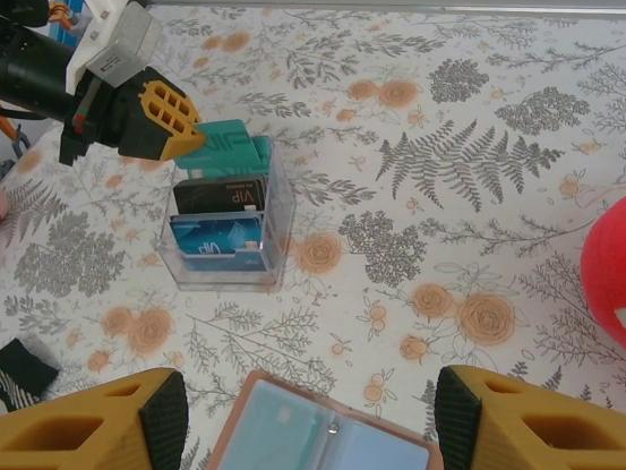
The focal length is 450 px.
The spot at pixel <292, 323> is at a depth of 374 mm.
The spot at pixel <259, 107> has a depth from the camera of 520 mm.
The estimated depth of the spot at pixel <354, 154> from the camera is 442 mm.
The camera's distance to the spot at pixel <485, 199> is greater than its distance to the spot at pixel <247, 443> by 50 mm.
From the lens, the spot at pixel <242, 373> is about 366 mm away.
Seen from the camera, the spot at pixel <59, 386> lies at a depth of 413 mm.
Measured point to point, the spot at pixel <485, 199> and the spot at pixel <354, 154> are 133 mm apart.
